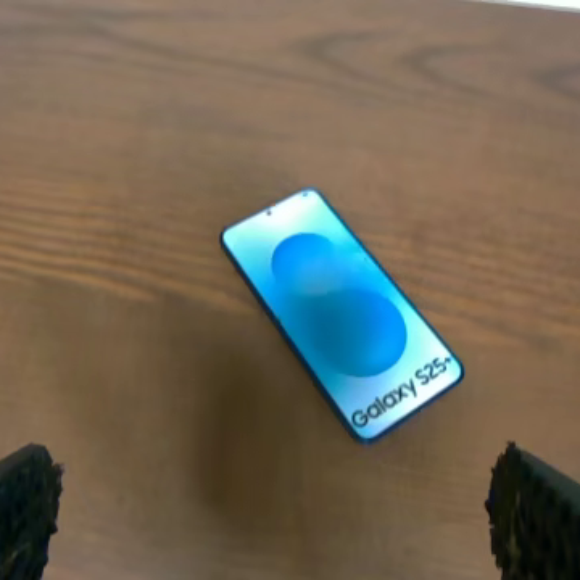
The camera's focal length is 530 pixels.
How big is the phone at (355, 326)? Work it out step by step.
Actual size ≈ 15.3 cm
Endpoints: (274, 206), (414, 412)
Apparent size = sqrt((414 - 274)^2 + (412 - 206)^2) = 249 px
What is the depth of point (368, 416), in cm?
27.6
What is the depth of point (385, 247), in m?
0.339
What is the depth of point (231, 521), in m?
0.257
